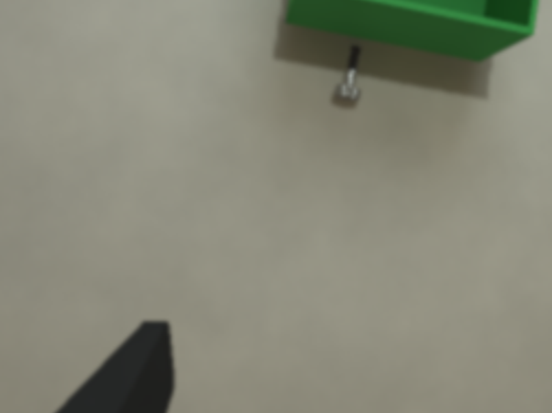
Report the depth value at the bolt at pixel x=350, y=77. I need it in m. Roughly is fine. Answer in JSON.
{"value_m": 0.35}
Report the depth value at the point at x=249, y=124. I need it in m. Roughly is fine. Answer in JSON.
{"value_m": 0.36}
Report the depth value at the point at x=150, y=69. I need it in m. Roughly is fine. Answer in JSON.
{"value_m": 0.35}
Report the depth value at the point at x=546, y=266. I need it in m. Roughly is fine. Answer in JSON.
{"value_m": 0.37}
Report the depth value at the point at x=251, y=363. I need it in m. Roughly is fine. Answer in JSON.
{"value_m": 0.36}
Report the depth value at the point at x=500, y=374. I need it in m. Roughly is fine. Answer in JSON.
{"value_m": 0.37}
